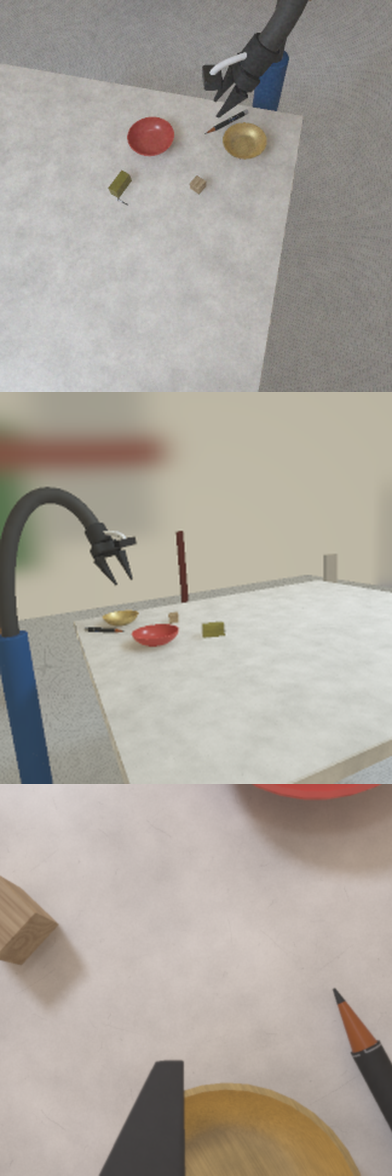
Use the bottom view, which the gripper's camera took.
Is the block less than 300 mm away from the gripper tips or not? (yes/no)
yes
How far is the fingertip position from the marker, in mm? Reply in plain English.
The Euclidean distance from the gripper fingertips to the marker is 145 mm.
